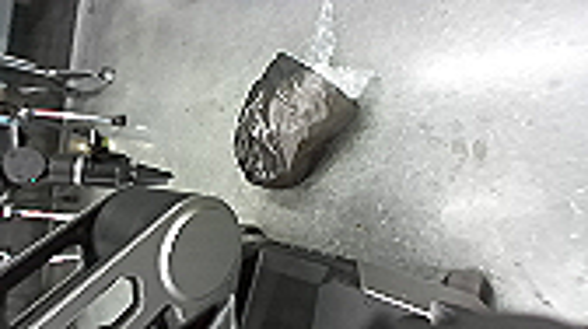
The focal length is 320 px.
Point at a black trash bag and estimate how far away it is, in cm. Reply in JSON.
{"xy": [299, 110], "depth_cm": 71.5}
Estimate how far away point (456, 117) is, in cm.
69.0
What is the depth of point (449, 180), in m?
0.683
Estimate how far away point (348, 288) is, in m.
0.512
